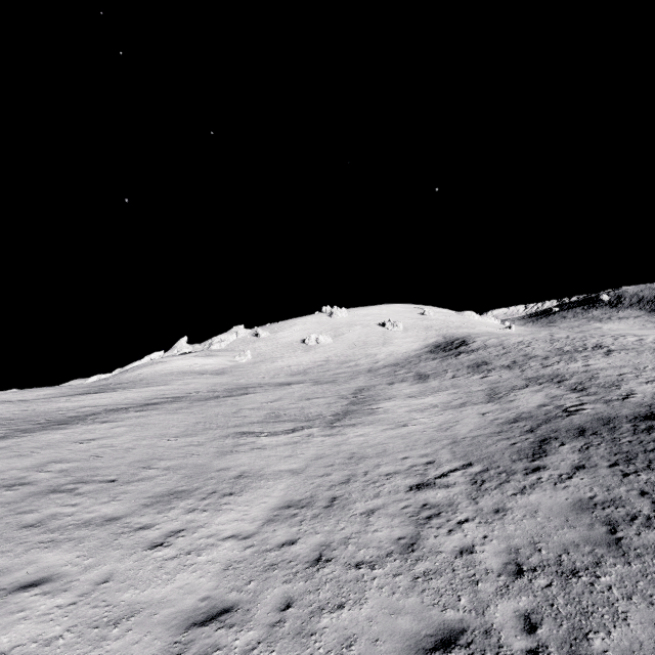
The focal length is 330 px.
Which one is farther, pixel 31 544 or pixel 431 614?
pixel 31 544

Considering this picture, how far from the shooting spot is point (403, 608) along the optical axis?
19.1ft

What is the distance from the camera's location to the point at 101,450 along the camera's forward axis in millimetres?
15477

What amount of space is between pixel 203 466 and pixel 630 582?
1300cm

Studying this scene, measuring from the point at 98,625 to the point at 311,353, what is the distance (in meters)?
70.5

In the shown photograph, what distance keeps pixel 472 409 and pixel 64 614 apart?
19009 millimetres

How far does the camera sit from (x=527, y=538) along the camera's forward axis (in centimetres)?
736

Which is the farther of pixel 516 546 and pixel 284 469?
pixel 284 469

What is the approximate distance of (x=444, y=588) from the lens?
619cm

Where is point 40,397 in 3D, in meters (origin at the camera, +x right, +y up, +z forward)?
(-36.24, -8.85, 41.34)

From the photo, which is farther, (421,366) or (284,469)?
(421,366)

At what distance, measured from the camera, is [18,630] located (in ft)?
19.2

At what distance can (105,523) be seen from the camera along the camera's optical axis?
928cm

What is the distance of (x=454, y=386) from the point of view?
91.0 feet

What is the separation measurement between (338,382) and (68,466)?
29029 millimetres

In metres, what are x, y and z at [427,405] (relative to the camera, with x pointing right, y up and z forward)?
(6.74, -5.29, 22.11)

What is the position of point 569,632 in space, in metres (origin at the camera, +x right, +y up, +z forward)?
(3.71, -4.68, 5.02)

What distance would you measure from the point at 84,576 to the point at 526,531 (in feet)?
32.8

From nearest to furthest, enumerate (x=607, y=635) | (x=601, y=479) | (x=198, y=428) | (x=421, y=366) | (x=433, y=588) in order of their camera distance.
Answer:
(x=607, y=635) < (x=433, y=588) < (x=601, y=479) < (x=198, y=428) < (x=421, y=366)

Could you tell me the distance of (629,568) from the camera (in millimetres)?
6086

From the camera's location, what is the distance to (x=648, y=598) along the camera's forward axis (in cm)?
541

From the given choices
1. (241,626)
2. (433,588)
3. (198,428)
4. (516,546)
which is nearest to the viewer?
(241,626)

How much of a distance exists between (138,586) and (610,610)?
28.6ft
